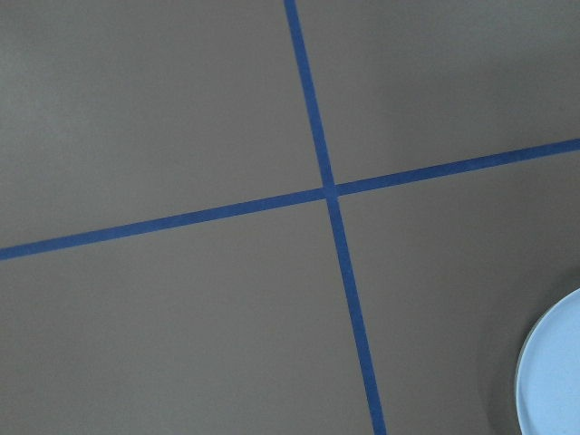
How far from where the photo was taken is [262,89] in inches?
14.30

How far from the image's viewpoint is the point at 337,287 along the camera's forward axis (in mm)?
349

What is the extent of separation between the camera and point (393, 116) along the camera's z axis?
358mm

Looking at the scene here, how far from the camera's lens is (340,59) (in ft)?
1.191

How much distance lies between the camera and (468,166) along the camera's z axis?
0.353m

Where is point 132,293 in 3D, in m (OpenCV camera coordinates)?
(-0.133, 0.062, 0.355)

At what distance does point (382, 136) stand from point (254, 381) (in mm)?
232

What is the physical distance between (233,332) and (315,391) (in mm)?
83

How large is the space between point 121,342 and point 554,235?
37.0cm

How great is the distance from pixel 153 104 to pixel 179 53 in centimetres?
5.0

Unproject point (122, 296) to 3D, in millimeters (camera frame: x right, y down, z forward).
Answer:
(-141, 65, 355)

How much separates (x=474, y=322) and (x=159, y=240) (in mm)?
270

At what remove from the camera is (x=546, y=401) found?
329 millimetres

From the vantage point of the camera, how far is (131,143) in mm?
364

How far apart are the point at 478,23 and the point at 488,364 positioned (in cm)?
28.8

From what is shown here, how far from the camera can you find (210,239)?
0.356 m

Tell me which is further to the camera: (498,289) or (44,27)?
(44,27)

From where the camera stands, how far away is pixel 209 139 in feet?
1.186

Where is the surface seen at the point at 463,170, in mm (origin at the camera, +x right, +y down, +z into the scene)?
(145, -41, 353)
